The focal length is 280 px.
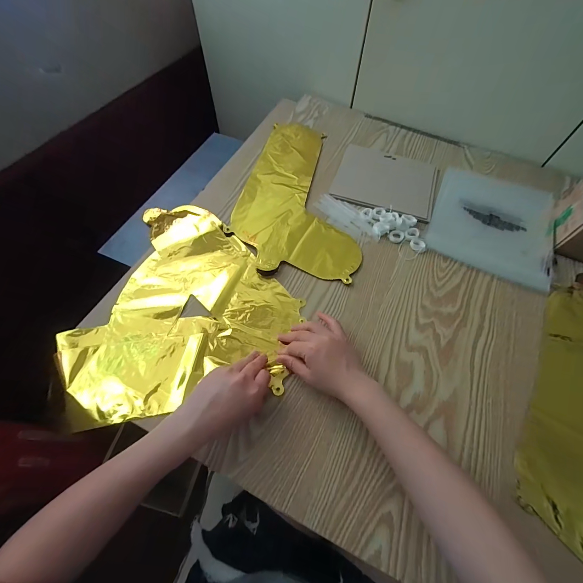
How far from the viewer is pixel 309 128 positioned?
674 mm

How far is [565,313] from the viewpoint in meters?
0.46

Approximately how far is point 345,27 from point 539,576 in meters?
1.18

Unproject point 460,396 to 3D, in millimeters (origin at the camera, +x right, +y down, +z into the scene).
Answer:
(234, 145, 390)

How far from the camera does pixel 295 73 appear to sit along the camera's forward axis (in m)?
0.93

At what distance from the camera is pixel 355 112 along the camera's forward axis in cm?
71.9

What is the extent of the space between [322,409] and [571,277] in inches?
19.48

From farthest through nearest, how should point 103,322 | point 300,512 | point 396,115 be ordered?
point 396,115, point 103,322, point 300,512

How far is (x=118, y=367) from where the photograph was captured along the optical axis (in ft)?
1.29

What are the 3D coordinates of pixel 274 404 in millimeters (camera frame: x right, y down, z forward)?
(-23, 150, 376)

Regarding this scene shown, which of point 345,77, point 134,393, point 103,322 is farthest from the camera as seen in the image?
point 345,77

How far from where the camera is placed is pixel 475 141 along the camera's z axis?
69.9 centimetres

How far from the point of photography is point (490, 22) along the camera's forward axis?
1.870 feet

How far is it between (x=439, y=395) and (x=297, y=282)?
10.35 inches

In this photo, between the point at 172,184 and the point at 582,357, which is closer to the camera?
the point at 582,357

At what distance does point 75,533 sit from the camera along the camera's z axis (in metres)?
0.26

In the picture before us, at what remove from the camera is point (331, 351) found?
35.2 cm

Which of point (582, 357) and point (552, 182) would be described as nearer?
point (582, 357)

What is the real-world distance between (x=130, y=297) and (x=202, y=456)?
0.26 m

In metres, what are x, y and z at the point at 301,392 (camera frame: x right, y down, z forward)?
(0.014, 0.137, 0.383)

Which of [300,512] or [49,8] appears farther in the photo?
[49,8]

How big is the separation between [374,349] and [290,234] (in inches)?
9.67

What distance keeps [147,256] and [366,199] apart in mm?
428
